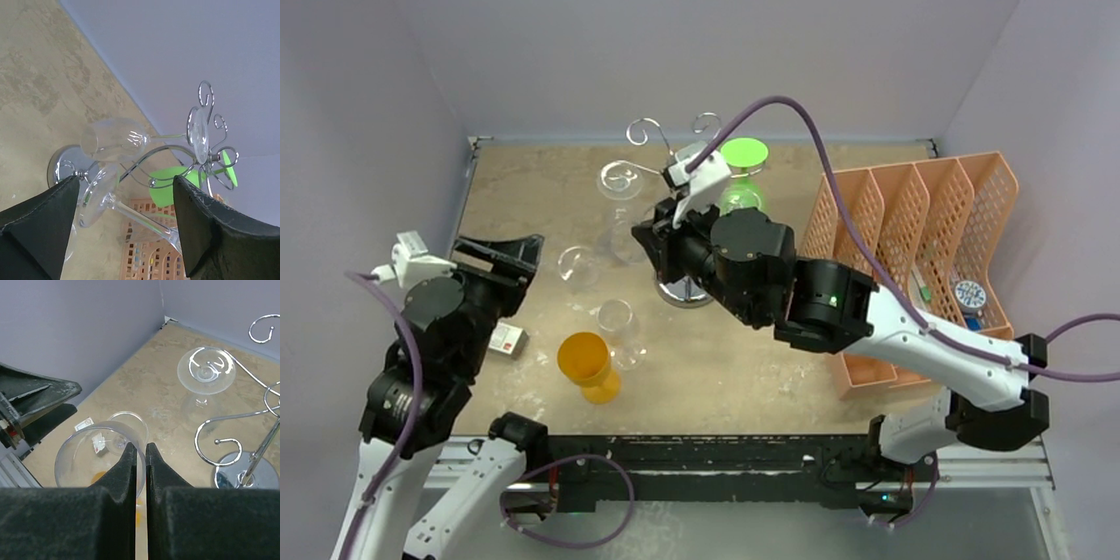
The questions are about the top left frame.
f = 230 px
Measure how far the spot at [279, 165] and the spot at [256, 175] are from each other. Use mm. 97
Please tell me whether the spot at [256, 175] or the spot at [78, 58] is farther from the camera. spot at [256, 175]
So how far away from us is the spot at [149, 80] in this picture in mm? 785
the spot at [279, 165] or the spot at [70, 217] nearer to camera spot at [70, 217]
